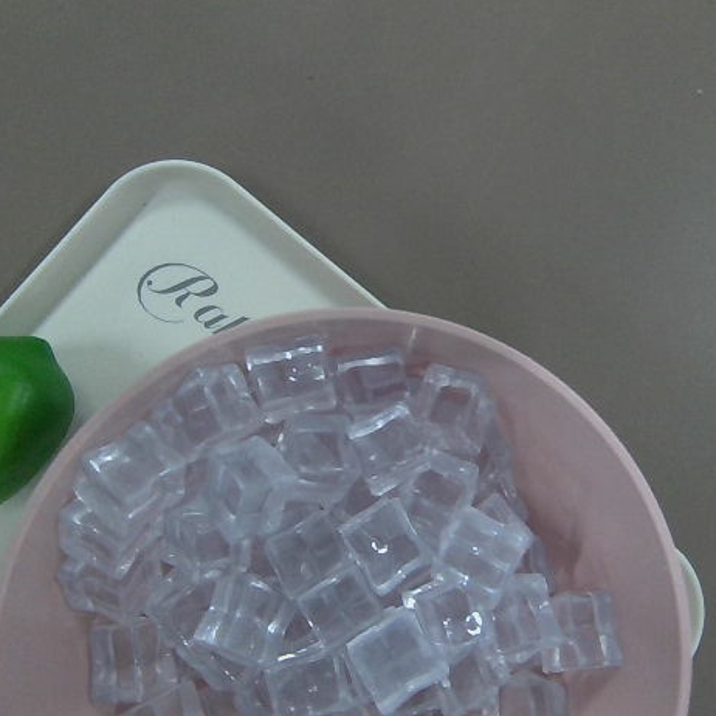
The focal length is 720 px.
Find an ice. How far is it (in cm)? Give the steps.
Position in the image: (383, 540)
Endpoints: (365, 513), (407, 580)
Span in pixels = √((407 − 365)² + (580 − 513)²) = 79 px
Real span ≈ 2.5 cm
Depth = focal length × real span / span in pixels = 720 × 2.5 / 79 = 22.8 cm
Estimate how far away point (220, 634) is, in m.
0.224
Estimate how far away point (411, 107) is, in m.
0.312
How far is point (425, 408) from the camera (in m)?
0.236
